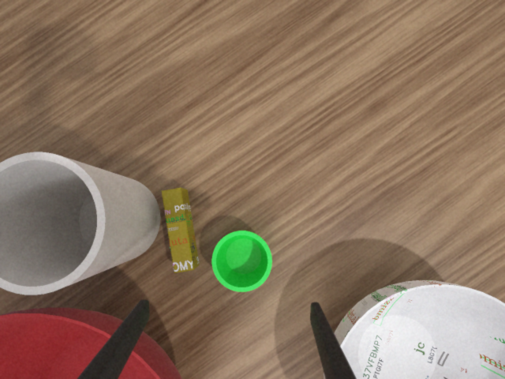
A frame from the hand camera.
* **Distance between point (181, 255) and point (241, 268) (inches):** 2.2 inches
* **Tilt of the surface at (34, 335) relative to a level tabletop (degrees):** 62°
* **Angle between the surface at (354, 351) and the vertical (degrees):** 53°
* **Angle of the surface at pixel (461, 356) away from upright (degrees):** 46°
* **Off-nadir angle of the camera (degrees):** 4°
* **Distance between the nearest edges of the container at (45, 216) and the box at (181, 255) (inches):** 0.4 inches
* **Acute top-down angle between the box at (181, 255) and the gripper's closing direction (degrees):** 79°
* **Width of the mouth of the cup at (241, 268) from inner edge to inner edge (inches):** 1.6 inches
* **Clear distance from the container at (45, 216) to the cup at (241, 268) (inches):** 2.2 inches
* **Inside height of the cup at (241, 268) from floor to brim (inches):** 1.2 inches
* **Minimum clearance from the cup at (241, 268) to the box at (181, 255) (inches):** 0.7 inches
